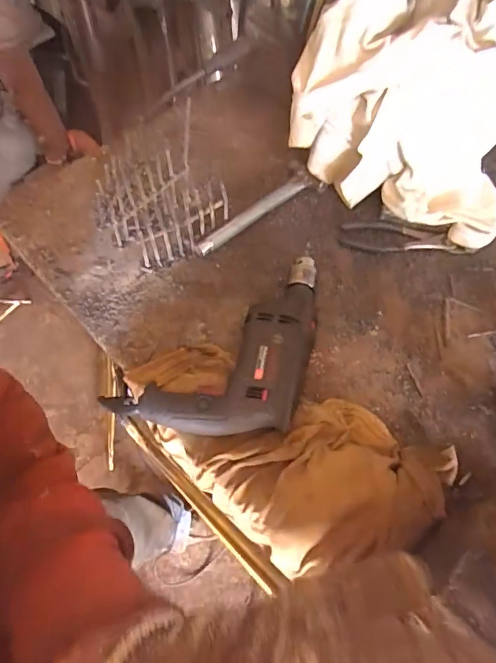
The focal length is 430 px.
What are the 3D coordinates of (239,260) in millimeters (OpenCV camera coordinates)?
(-13, -106, 633)

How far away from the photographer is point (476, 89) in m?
0.56

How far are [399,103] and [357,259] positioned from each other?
21.2cm

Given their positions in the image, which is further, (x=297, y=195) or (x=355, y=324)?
(x=297, y=195)

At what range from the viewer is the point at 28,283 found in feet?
4.83

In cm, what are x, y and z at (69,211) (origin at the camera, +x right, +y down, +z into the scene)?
(-27.6, -18.6, 64.5)

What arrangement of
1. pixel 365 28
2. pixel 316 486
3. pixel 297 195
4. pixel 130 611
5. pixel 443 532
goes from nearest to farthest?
pixel 130 611 → pixel 443 532 → pixel 316 486 → pixel 365 28 → pixel 297 195

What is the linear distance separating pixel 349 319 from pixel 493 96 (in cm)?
34.6

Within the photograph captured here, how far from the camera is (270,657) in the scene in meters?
0.18

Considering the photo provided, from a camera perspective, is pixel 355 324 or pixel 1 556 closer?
pixel 1 556

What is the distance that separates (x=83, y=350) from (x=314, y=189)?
0.98 m

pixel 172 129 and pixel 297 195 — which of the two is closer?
pixel 297 195

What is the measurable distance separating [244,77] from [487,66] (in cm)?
36.2

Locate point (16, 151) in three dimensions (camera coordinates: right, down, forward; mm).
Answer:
(-663, -516, 1180)

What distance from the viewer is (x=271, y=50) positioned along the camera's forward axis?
67.2cm

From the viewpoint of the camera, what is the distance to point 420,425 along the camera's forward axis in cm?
53.0

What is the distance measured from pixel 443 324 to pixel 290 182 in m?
0.31

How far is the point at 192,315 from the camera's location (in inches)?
23.02

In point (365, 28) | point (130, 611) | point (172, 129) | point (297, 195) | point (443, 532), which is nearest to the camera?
point (130, 611)

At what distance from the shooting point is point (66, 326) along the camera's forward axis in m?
1.39

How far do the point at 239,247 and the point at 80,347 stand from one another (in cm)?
91.3

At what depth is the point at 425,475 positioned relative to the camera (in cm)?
43.3

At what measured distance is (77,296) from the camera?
0.58 metres
